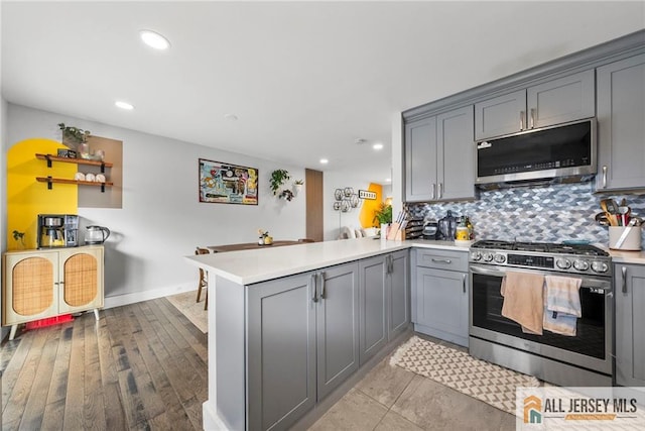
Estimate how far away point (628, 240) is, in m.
1.727
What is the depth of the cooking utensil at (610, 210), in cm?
188.5
